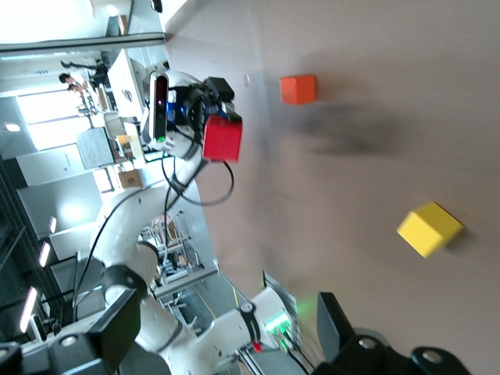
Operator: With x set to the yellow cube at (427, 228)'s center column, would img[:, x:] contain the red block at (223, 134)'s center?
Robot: No
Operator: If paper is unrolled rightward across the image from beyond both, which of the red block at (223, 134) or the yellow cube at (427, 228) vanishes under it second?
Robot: The yellow cube
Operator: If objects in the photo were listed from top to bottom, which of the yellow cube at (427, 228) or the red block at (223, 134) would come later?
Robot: The yellow cube
